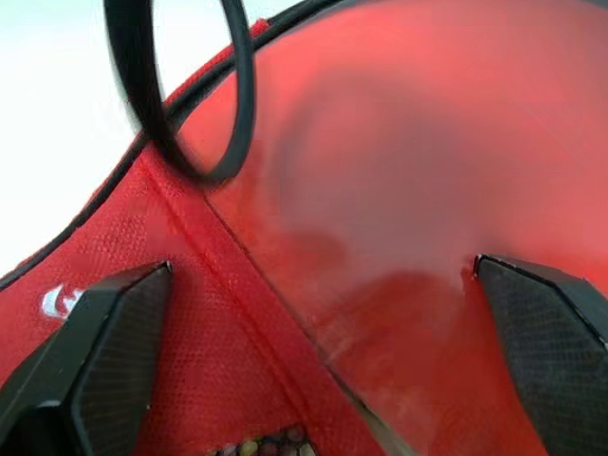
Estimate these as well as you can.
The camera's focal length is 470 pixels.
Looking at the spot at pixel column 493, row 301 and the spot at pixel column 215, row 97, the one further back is the spot at pixel column 215, row 97.
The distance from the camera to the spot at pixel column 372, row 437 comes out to nine centimetres.
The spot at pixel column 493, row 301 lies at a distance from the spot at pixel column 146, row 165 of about eight centimetres.
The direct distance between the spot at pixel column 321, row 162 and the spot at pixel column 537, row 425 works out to seven centimetres.
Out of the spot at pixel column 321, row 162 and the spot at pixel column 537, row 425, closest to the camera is the spot at pixel column 537, row 425.
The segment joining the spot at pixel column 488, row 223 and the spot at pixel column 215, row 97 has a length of seven centimetres.
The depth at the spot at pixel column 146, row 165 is eleven centimetres.
